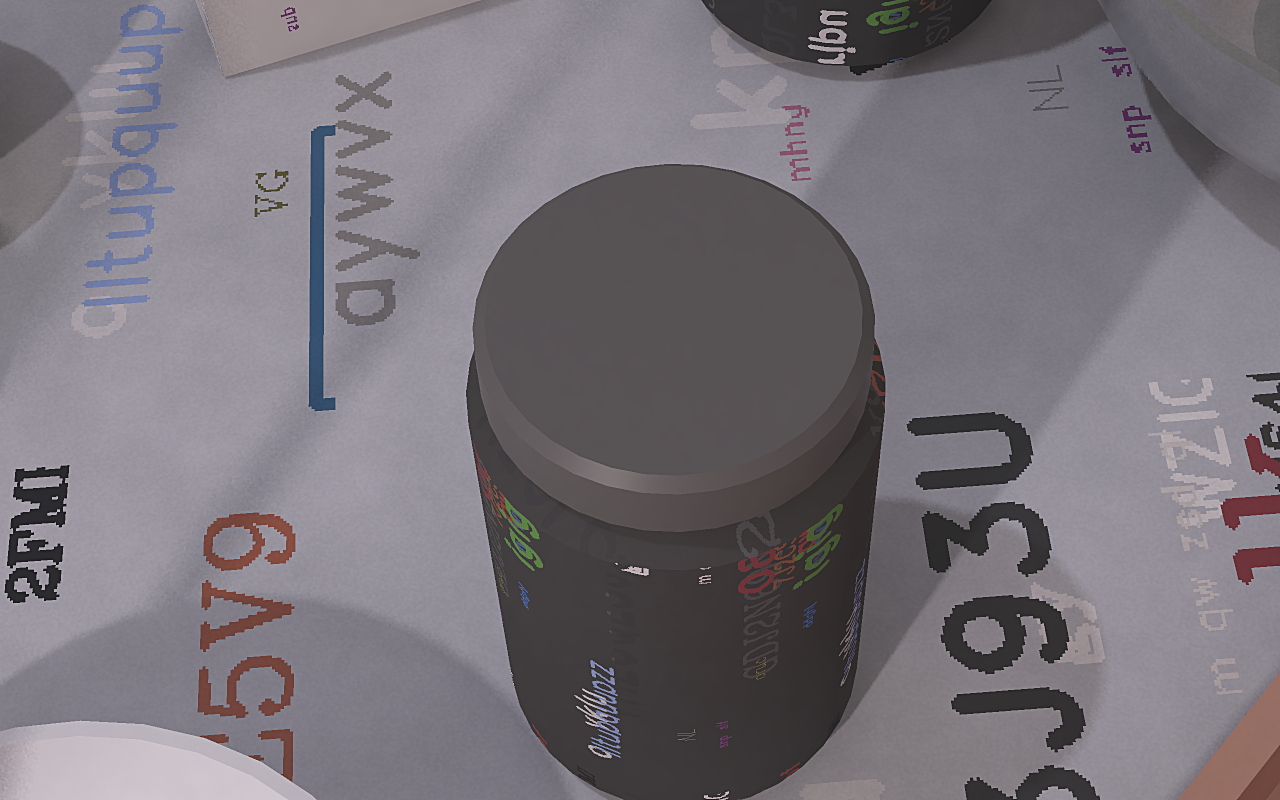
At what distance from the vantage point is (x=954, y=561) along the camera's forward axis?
0.46m

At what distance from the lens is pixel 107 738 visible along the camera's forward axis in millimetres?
414

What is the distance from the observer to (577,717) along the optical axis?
1.336 feet

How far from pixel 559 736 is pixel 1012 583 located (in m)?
0.10

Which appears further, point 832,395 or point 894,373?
point 894,373

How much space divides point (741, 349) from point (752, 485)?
2.2 cm

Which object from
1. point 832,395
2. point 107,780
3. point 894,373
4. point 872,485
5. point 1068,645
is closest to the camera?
point 832,395

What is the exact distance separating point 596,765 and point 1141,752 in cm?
10.4

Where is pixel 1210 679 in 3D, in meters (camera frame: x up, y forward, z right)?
(-0.054, 0.445, 0.110)

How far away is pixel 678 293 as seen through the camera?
0.35m

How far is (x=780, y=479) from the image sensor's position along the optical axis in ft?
1.12

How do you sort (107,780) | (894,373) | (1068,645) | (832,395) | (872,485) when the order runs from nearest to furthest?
(832,395), (872,485), (107,780), (1068,645), (894,373)

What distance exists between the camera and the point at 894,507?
1.534 feet

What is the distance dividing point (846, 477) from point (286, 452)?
0.529ft

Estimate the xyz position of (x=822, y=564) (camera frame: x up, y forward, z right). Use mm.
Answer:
(-26, 368, 29)

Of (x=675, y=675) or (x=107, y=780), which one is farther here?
(x=107, y=780)

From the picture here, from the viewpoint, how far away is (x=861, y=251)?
0.50 m

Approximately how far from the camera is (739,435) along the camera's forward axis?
0.34 m

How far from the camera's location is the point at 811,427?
1.116ft

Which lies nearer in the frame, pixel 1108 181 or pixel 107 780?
pixel 107 780

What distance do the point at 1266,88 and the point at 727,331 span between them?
0.14 m

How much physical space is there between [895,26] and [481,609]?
0.16m

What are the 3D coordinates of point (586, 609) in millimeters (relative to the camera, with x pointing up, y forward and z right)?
(-33, 368, -9)
